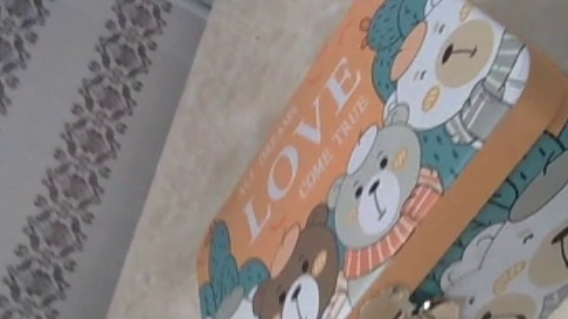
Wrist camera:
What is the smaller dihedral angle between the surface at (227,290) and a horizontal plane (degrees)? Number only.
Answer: 0
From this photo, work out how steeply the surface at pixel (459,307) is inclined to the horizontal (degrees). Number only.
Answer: 89
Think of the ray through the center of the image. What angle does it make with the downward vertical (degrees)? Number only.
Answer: 67
